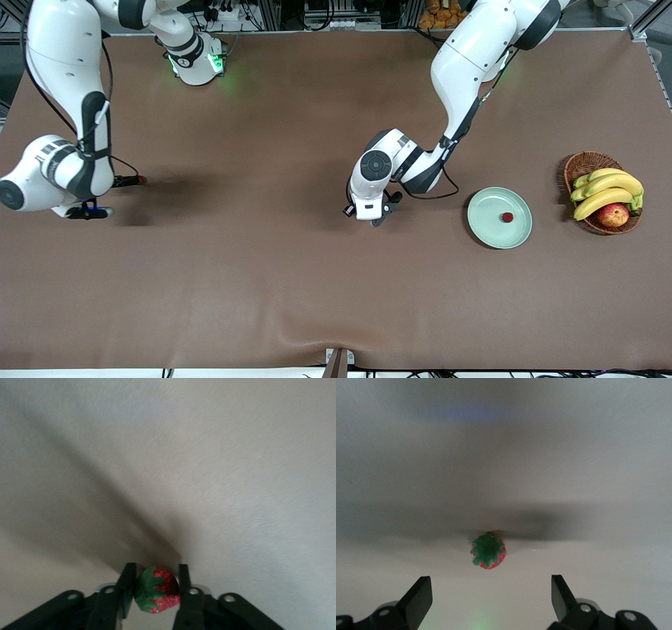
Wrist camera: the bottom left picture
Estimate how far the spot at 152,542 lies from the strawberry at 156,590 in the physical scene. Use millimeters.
Approximately 34 mm.
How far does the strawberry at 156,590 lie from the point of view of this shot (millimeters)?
Approximately 132 mm.
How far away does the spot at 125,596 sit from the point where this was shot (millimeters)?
Approximately 125 mm.
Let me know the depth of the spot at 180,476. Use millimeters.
Approximately 141 mm.
